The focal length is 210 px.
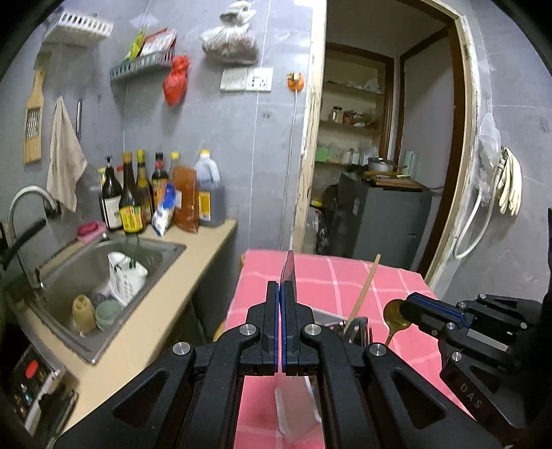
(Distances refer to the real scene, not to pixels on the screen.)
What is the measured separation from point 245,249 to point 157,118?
0.628 meters

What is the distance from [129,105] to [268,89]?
586 mm

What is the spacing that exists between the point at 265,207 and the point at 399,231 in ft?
2.845

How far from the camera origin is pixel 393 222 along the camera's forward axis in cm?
109.8

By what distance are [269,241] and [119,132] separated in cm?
79.0

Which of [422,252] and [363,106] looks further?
[363,106]

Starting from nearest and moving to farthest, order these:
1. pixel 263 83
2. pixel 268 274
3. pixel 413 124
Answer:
pixel 268 274 < pixel 263 83 < pixel 413 124

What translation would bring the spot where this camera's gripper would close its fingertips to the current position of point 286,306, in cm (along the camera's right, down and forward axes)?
(0.5, 0.0, -3.4)

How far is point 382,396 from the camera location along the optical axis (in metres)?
0.043

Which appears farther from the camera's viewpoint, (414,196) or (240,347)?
(414,196)

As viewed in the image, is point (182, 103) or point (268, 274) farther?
point (182, 103)

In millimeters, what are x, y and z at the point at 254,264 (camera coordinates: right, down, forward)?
(-52, 71, 478)

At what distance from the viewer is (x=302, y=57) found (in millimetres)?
514

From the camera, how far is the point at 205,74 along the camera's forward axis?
548mm

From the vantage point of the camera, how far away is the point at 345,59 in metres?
1.435

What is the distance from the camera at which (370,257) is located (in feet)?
3.945

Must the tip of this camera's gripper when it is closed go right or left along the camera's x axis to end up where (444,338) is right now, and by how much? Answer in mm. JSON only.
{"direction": "right", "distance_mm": 107}

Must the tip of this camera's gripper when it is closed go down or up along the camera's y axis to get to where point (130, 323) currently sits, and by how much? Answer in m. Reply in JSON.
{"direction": "down", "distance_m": 0.129}

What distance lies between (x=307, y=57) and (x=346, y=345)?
76.6 centimetres

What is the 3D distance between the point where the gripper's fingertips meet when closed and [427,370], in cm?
35.7

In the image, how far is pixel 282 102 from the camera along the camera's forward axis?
0.587 m

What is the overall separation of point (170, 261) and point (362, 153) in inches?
73.64

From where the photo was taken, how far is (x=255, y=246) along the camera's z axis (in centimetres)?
80.6

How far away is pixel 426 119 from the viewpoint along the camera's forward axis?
1.054 m

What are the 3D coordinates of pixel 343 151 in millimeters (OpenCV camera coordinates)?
(616, -760, 1810)

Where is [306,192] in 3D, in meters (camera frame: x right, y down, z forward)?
(0.101, -0.140, 0.725)

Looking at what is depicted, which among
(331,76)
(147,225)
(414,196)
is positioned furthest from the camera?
(331,76)
